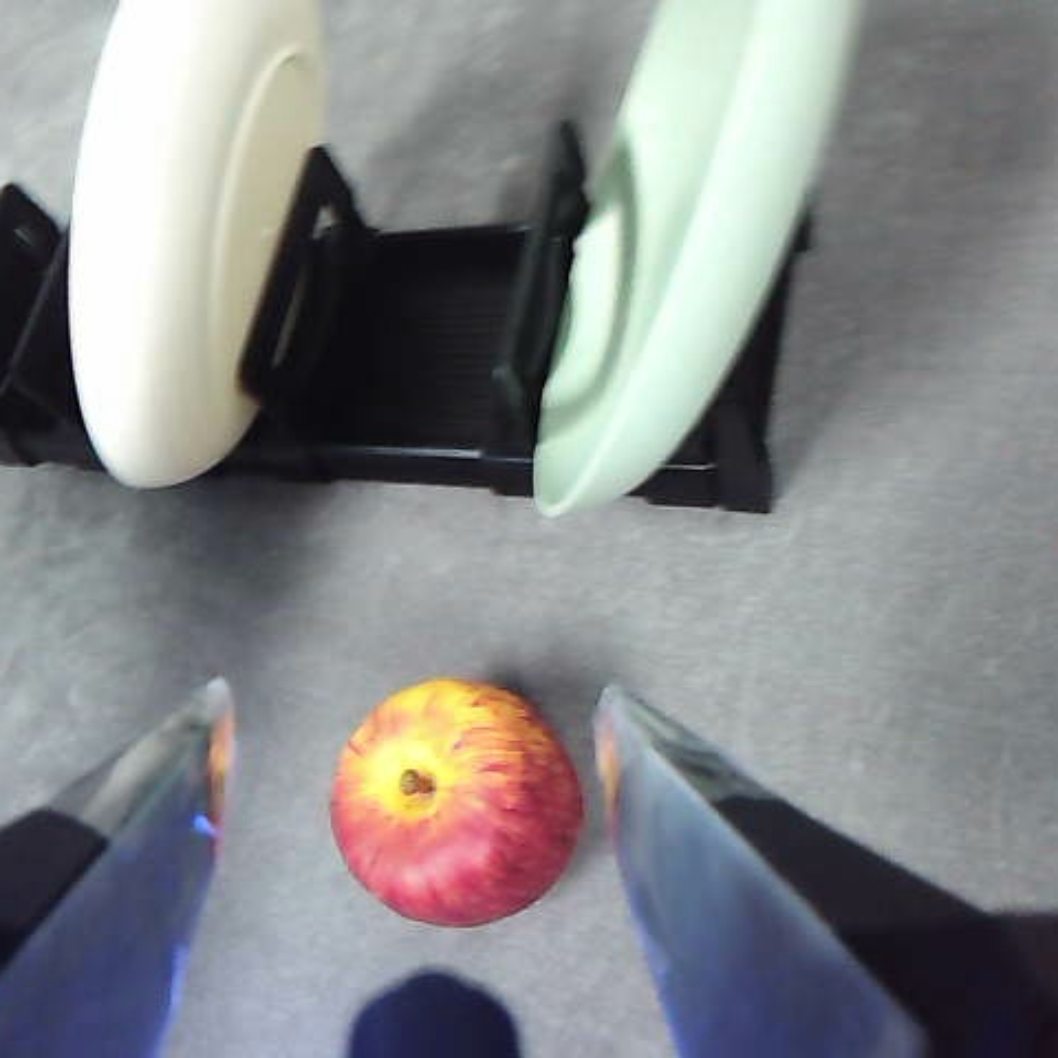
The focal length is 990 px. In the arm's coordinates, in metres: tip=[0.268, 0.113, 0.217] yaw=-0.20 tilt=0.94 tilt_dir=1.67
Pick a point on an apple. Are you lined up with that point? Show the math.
Apple: at (457, 794)
Spot straight below the gripper: (668, 921)
Error right in the picture: about -0.045 m
Error up in the picture: about 0.027 m
Picture right, in the arm's axes = (cos(yaw), sin(yaw)) = (cos(-0.20), sin(-0.20)) = (0.980, -0.199)
Picture up, in the arm's axes = (-sin(yaw), cos(yaw)) = (0.199, 0.980)
Move = error right * picture right + error up * picture up = -0.045 * (0.980, -0.199) + 0.027 * (0.199, 0.980) = (-0.039, 0.035) m
Target = tip + move = (0.268, 0.113) + (-0.039, 0.035) = (0.229, 0.148) m
Length of the move = sqrt((-0.039)^2 + 0.035^2) = 0.052 m
Lined up (within 0.02 m)? 0.052 >= 0.02, so no
